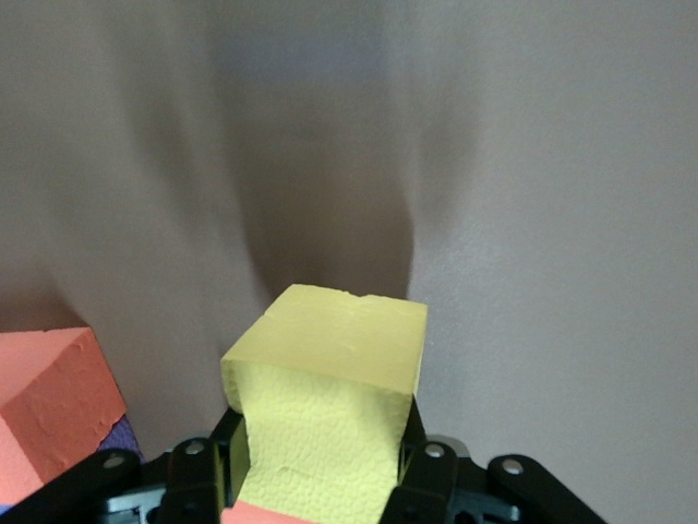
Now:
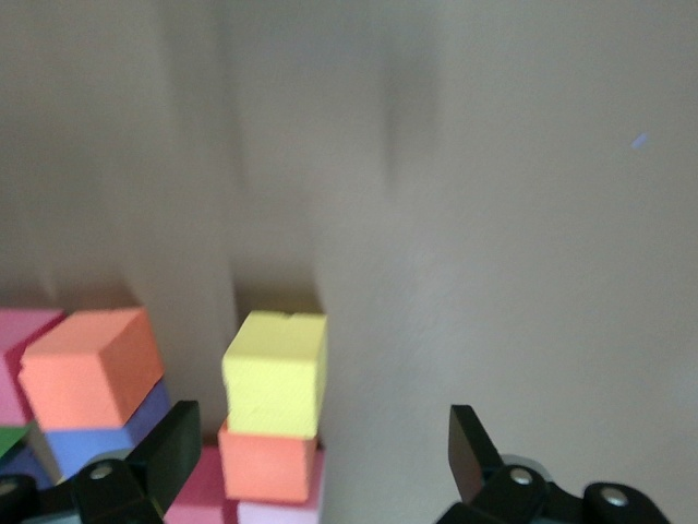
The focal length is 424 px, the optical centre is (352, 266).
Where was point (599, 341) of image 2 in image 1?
out of view
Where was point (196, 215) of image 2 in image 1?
[145, 201]
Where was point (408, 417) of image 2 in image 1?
hidden
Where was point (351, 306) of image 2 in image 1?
hidden
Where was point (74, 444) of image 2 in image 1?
out of view
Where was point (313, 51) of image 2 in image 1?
out of view
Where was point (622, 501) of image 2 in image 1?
on the gripper
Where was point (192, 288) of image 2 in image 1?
[150, 303]
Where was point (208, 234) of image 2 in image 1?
[165, 227]
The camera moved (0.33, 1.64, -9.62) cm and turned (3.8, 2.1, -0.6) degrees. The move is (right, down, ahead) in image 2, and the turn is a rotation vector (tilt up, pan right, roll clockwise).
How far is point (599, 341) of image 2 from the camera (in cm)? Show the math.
In image 1: out of view, so can't triangulate
Depth ≈ 31.6 cm
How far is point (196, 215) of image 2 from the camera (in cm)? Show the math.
In image 1: (145, 201)
Lens distortion: small
Without the rotation = (145, 201) rotated by (-3.8, -2.1, 0.6) degrees = (128, 226)
Shift in x = 128 − 196 = -68 px
Pixels from centre = 128 − 352 = -224 px
Depth = (focal length × move right − pixels from centre × move ahead) ÷ shift = (424 × 0.33 − (-224) × (-9.62)) ÷ (-68) = (139.92 − 2154.88) ÷ (-68) = -2014.96 ÷ (-68) = 29.6 cm
